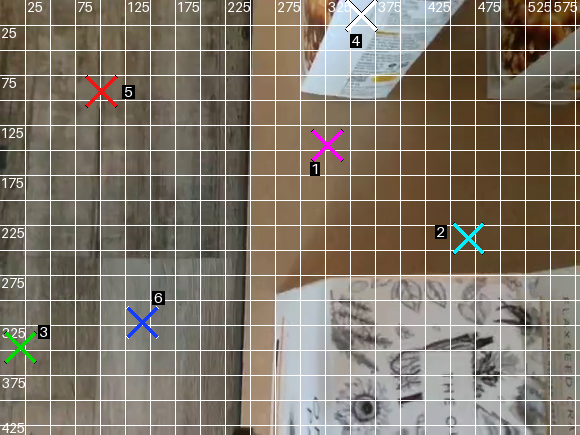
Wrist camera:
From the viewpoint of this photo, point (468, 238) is 14 inches away.
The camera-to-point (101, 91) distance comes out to 16 inches.
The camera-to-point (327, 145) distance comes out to 14 inches.
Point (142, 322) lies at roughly 15 inches from the camera.
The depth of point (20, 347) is 15 inches.
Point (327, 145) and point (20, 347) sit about 10 inches from each other.
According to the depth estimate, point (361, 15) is 10 inches from the camera.
